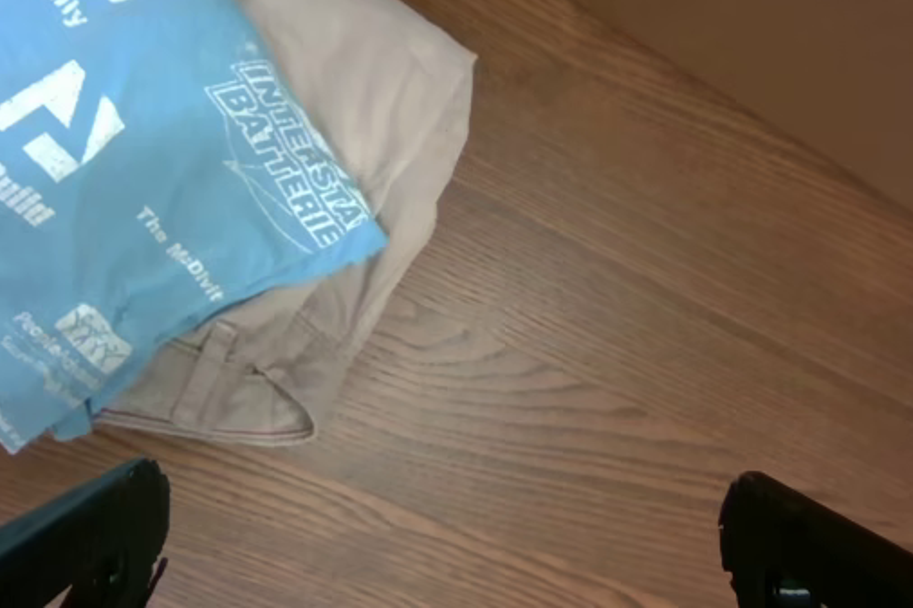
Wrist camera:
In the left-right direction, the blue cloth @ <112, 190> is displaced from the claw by fifteen centimetres left.
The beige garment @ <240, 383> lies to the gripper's left.
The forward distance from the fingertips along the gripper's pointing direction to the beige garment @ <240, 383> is eighteen centimetres.
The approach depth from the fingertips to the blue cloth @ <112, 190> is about eighteen centimetres.
